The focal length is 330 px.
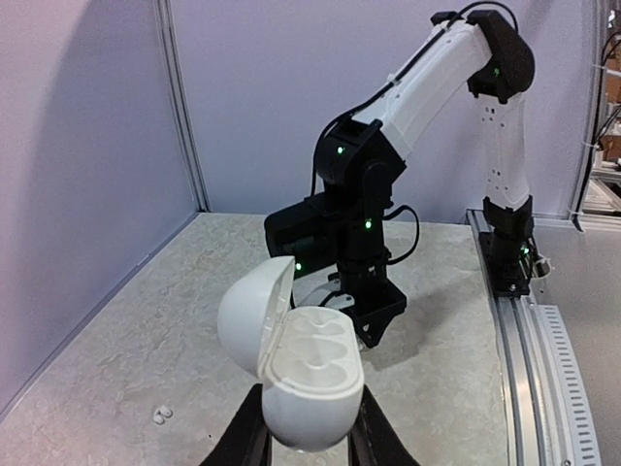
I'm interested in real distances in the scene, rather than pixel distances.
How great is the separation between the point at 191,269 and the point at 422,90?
55.5cm

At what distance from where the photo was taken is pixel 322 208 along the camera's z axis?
0.331 metres

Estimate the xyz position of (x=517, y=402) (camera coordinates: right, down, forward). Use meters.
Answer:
(0.265, 0.219, 0.319)

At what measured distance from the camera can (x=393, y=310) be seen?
36.7cm

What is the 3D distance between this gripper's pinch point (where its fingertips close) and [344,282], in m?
0.288

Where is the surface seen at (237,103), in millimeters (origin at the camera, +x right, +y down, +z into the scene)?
(-179, -316, 779)

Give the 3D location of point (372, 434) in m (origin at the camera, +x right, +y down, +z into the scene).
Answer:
(0.015, 0.047, 0.065)

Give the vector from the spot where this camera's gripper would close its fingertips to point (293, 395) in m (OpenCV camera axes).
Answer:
(-0.003, -0.017, -0.029)

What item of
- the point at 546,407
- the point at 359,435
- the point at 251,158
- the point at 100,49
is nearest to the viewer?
the point at 359,435

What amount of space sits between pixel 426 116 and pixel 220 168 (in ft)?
2.253

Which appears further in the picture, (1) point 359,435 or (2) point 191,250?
(2) point 191,250

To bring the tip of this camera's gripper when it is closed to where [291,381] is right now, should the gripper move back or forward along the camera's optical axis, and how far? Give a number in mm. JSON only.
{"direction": "back", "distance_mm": 26}

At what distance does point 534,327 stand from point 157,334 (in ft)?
2.012

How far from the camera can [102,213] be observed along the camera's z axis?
60.5 cm

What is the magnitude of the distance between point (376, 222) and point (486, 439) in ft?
0.946

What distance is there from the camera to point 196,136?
0.861m

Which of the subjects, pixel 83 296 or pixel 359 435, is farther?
pixel 83 296

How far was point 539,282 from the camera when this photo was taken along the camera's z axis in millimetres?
499

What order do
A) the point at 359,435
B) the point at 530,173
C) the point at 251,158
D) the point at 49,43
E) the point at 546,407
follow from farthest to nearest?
the point at 251,158
the point at 530,173
the point at 49,43
the point at 546,407
the point at 359,435

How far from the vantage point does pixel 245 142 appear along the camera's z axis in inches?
32.66

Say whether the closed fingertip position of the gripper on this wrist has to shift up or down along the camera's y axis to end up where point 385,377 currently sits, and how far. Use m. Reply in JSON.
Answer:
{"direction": "down", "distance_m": 0.142}

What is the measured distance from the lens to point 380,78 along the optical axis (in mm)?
656

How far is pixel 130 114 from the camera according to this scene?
655mm

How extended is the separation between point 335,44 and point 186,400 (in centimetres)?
72.2

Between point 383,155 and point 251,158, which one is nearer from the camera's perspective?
point 383,155

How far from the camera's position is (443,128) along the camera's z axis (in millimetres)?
676

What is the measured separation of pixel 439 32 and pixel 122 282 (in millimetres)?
748
